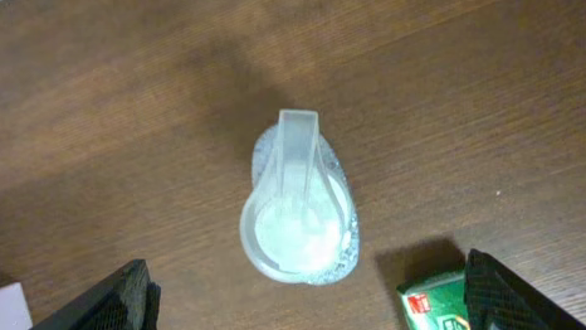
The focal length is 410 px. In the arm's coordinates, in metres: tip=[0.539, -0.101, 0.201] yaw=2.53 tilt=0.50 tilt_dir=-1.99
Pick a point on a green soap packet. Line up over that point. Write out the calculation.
Green soap packet: pixel (433, 297)
Going straight down, the gripper lands at: (303, 245)
Gap right in the image ≈ 0.073 m
Gap up in the image ≈ -0.059 m
Image right, in the arm's axes = (cos(yaw), sin(yaw)) = (cos(2.53), sin(2.53)) = (-0.819, 0.574)
Image up, in the arm's axes = (-sin(yaw), cos(yaw)) = (-0.574, -0.819)
Move = gap right × image right + gap up × image up = 0.073 × (-0.819, 0.574) + (-0.059) × (-0.574, -0.819) = (-0.026, 0.090) m
Goal = tip + move = (0.539, -0.101) + (-0.026, 0.090) = (0.513, -0.011) m
Distance to move = √((-0.026)² + 0.090²) = 0.094 m
Lined up before moving (within 0.02 m)? 0.094 ≥ 0.02, so no
